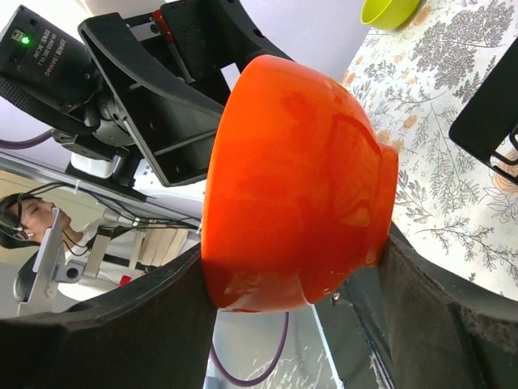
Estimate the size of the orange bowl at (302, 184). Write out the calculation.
Actual span: about 8.7 cm
Edges: (283, 310), (317, 72)
Span in pixels = sqrt((317 - 283)^2 + (310 - 72)^2) = 240 px
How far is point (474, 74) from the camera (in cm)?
36.8
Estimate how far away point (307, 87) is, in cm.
12.0
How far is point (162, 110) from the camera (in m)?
0.20
